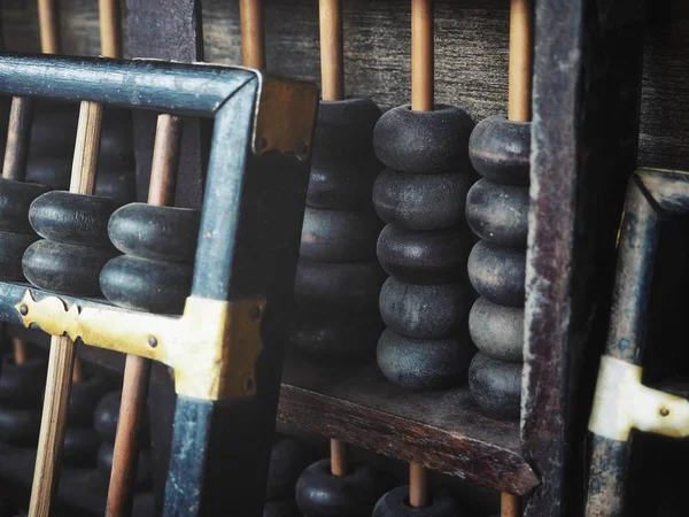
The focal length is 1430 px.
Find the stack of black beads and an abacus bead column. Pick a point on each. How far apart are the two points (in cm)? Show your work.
Stack of black beads: pixel (498, 260), depth ≈ 36.6 cm
Abacus bead column: pixel (420, 199), depth ≈ 38.2 cm
Offset across the image ≈ 2.5 cm
Depth offset = 38.2 − 36.6 = 1.6 cm
Distance = √(offset across the image² + depth offset²) = √(2.5² + 1.6²) = 3.0 cm
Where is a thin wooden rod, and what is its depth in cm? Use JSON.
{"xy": [418, 485], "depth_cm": 41.4}
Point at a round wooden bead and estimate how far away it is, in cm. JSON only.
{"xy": [424, 139], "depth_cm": 37.9}
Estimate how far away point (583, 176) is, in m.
0.330
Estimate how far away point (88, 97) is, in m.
0.365
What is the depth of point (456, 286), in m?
0.393
